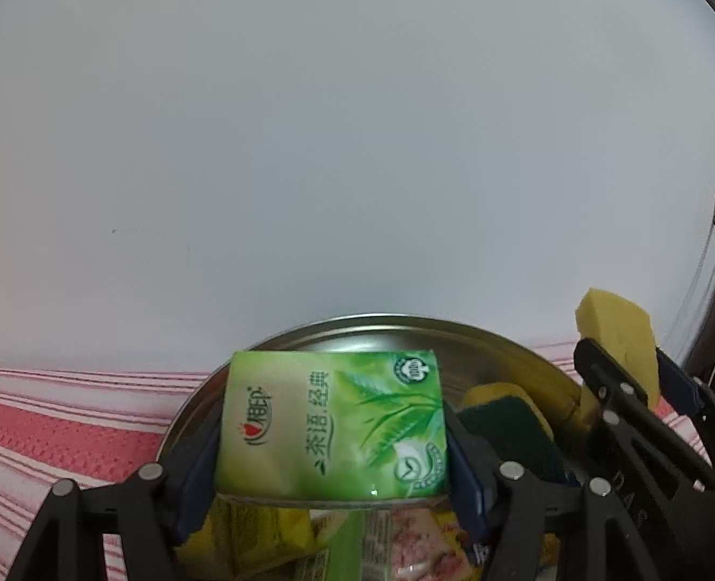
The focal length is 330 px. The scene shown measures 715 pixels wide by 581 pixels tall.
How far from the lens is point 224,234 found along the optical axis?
0.242 metres

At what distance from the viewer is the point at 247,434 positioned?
0.087 metres

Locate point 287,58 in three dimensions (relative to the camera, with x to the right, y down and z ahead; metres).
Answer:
(-0.044, -0.162, 0.182)

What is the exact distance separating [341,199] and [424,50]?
13.5 centimetres

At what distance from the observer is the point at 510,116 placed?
221mm

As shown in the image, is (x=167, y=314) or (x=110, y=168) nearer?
(x=110, y=168)

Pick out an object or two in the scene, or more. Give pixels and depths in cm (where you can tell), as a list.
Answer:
- round steel basin (373, 330): 26.9 cm
- yellow-and-green scouring sponge (507, 421)
- green tissue pack (333, 427): 9.0 cm

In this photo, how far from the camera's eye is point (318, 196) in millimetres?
240

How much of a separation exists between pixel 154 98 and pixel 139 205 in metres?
0.087

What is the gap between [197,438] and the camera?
8.2cm

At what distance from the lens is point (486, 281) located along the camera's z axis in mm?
300

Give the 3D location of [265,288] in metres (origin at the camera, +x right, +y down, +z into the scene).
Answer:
(-0.078, -0.003, 0.272)

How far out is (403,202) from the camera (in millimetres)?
252

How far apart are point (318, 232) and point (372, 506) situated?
20.9 cm

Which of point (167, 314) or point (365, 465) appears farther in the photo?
point (167, 314)

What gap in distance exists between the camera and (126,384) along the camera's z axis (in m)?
0.256

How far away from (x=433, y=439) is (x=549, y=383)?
191 mm

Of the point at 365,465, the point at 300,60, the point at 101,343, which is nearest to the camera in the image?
the point at 365,465
